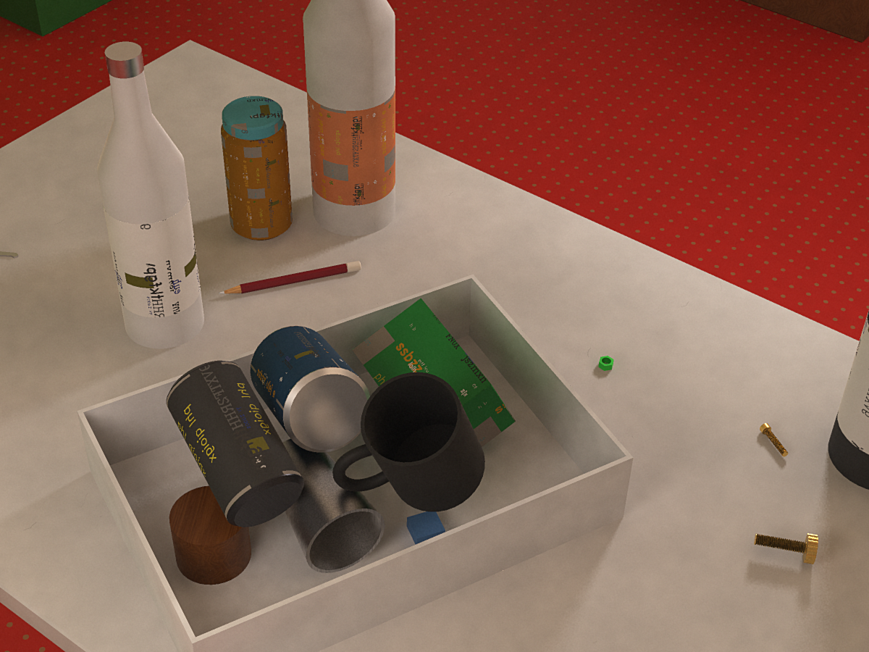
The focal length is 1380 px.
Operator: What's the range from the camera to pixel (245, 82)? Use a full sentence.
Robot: From the look of it, pixel (245, 82) is 65.4 inches from the camera.
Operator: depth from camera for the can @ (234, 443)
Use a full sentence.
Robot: The can @ (234, 443) lies at roughly 41.7 inches from the camera.
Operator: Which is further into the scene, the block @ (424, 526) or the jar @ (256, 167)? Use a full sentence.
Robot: Comparing the jar @ (256, 167) and the block @ (424, 526), the more distant object is the jar.
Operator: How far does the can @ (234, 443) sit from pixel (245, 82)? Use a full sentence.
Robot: The distance of pixel (245, 82) from the can @ (234, 443) is about 28.2 inches.
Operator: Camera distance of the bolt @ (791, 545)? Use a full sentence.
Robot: Relative to the camera, the bolt @ (791, 545) sits at a depth of 44.5 inches.
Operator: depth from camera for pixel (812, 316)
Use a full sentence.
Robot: Pixel (812, 316) is at a depth of 91.5 inches.
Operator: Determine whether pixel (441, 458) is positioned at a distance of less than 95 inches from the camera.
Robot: Yes.
